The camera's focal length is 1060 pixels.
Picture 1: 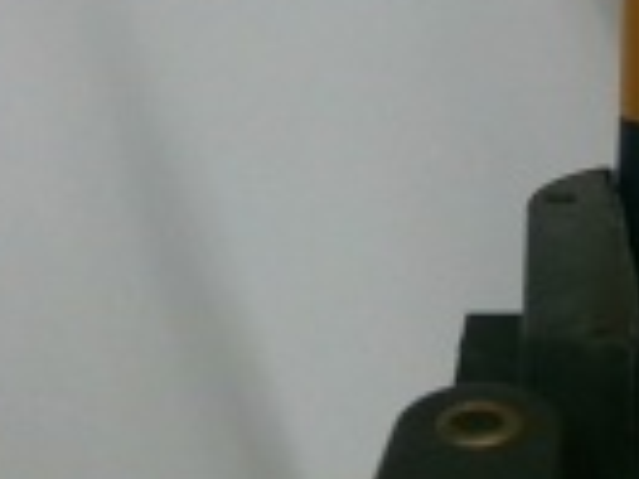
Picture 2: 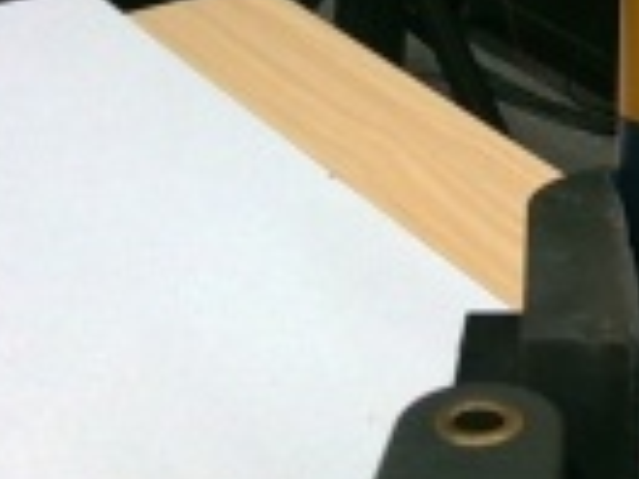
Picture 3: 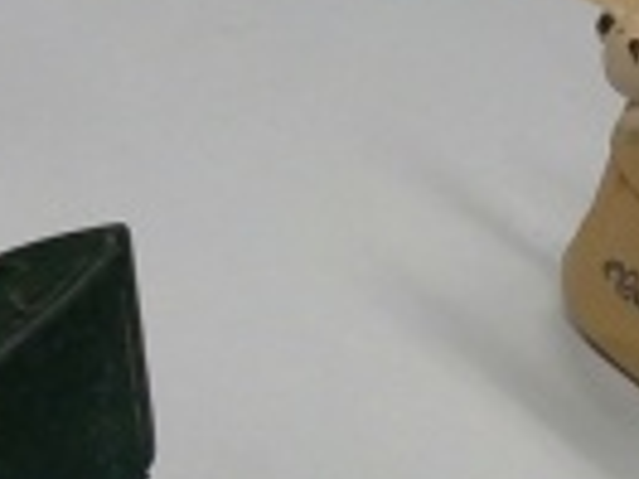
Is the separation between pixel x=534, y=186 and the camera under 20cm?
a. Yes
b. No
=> b
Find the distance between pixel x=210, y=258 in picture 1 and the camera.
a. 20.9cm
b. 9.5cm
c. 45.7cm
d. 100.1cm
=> a
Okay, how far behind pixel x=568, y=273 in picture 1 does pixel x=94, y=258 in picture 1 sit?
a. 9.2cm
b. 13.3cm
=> b
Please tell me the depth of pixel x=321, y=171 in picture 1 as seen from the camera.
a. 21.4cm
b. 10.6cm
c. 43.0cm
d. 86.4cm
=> a
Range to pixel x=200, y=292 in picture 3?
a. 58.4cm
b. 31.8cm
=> b
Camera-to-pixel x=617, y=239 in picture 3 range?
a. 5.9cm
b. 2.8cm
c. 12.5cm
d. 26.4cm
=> d
